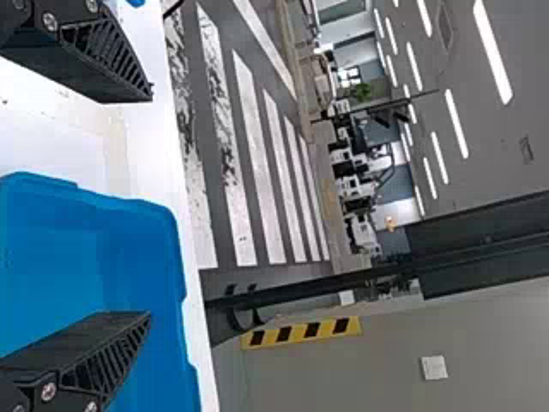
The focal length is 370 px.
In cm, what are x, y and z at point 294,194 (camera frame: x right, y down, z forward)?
(26.9, -14.9, 500.5)

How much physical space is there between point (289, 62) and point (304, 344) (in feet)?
19.492

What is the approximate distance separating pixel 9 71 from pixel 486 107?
552.1 centimetres

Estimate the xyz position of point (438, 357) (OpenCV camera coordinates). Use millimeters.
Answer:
(939, 871, 2093)

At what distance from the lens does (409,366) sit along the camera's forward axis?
6.989 ft

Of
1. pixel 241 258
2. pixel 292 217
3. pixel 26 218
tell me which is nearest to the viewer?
pixel 26 218

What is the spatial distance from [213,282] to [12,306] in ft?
6.609

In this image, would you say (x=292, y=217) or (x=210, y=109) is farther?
(x=292, y=217)

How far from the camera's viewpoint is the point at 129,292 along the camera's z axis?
47.6 centimetres

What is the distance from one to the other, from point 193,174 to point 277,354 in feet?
4.142

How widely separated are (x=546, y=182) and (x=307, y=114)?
4266 millimetres

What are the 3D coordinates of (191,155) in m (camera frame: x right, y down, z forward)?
(-0.534, -0.327, 2.423)

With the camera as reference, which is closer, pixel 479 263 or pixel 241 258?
pixel 479 263

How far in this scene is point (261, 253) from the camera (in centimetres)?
325.7

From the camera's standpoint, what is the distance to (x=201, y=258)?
2246 millimetres

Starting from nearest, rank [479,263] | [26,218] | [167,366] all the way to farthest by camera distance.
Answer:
[26,218] → [167,366] → [479,263]

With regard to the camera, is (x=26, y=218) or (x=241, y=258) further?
(x=241, y=258)

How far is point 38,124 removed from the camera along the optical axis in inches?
16.54

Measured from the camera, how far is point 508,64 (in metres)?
3.845

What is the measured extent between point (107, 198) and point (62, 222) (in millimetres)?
53

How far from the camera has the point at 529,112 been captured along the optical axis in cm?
362.8

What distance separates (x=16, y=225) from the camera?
1.197ft

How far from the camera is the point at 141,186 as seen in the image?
575mm
